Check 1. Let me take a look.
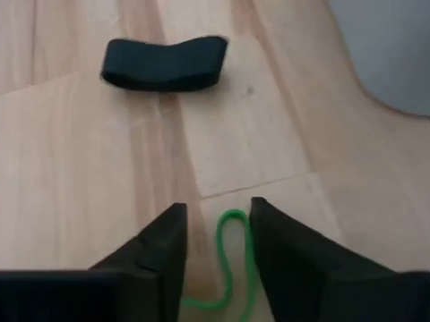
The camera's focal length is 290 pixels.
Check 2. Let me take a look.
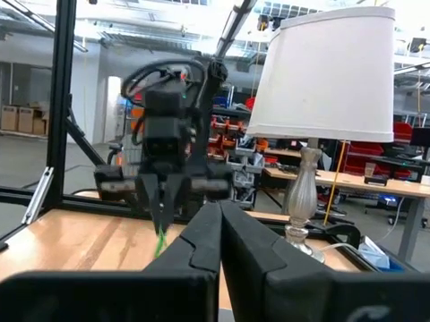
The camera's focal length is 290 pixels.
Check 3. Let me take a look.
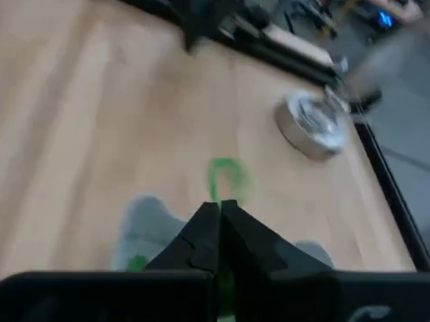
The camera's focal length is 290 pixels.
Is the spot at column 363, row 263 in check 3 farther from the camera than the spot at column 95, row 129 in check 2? No.
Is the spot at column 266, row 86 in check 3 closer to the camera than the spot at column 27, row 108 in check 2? Yes.
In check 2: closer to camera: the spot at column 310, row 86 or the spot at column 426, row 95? The spot at column 310, row 86.
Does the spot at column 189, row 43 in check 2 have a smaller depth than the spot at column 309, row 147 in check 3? No.
